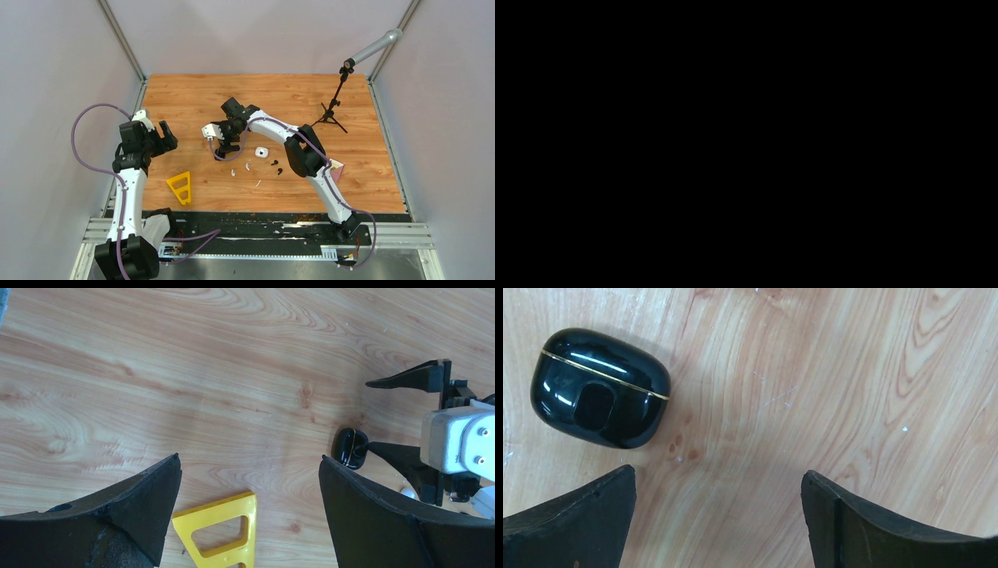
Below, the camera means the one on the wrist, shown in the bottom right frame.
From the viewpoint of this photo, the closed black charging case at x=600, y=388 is 0.119 m away.
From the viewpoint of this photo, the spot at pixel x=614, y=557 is 0.117 m away.
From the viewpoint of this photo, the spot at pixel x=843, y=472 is 0.186 m away.
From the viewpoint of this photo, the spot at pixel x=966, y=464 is 0.212 m away.
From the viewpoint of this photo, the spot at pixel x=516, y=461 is 0.135 m away.
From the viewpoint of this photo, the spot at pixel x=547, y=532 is 0.075 m away.
